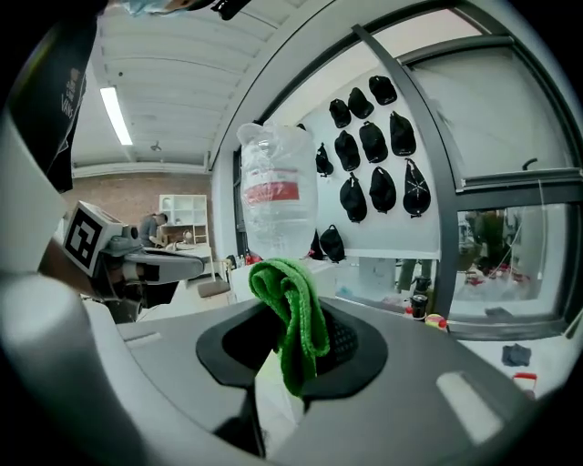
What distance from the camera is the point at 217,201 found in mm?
2429

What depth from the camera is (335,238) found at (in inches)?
33.96

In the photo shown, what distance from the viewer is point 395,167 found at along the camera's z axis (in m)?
0.584

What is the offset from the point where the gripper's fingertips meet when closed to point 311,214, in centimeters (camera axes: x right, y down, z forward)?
(6.7, -10.2, 32.6)

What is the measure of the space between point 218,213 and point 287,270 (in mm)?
2725

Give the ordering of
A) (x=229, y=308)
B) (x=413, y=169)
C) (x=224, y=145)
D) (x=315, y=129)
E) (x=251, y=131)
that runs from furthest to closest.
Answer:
(x=224, y=145)
(x=315, y=129)
(x=413, y=169)
(x=251, y=131)
(x=229, y=308)

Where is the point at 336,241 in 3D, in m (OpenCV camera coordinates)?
(0.280, 0.078, 0.861)

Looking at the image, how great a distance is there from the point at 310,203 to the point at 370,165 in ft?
1.831

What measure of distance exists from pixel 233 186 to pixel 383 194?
8.026 ft

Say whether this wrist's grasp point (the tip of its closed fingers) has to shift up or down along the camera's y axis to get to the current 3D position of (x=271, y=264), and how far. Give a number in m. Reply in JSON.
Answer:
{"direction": "up", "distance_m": 0.029}

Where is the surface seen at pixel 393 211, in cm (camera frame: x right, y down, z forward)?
(52.6, -9.5, 62.7)

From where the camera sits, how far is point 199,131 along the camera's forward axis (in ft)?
6.370

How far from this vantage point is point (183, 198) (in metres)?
2.530

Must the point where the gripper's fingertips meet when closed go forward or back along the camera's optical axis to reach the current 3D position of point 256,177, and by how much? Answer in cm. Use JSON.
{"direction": "forward", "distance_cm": 28.7}

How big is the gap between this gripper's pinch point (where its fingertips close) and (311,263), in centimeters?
38.1

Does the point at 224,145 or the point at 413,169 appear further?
the point at 224,145

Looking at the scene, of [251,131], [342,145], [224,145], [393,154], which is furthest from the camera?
[224,145]

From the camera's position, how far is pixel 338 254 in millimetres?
875

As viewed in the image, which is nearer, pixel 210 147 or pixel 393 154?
pixel 393 154

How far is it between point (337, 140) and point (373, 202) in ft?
1.455

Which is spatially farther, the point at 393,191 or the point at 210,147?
the point at 210,147

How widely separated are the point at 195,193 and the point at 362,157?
136.09 inches

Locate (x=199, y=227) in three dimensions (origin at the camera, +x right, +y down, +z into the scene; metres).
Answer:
(-2.121, -0.057, 2.733)

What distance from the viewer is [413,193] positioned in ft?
1.640

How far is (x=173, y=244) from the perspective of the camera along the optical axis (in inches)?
80.53

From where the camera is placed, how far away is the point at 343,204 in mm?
768

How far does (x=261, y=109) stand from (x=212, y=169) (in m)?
2.053
